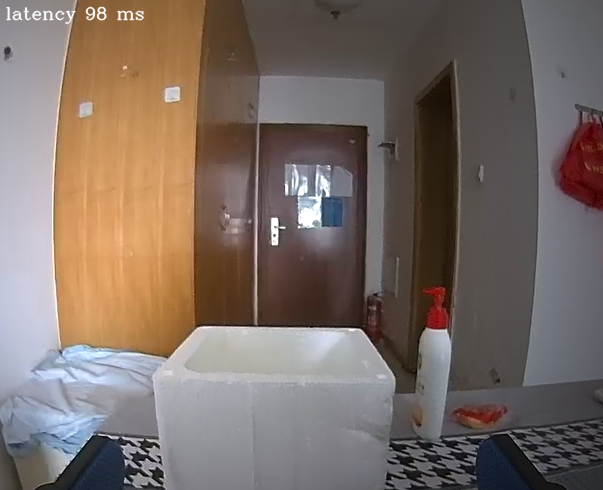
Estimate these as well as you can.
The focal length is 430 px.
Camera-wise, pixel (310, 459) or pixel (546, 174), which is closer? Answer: Pixel (310, 459)
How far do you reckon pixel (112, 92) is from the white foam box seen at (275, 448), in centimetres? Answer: 159.8 cm
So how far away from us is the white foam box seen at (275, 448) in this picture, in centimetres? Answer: 28.6 cm
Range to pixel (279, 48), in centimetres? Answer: 336.8 cm
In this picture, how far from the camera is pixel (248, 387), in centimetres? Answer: 28.5 cm
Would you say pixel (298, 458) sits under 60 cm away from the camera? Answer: Yes
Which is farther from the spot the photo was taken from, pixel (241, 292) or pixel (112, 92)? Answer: Pixel (241, 292)
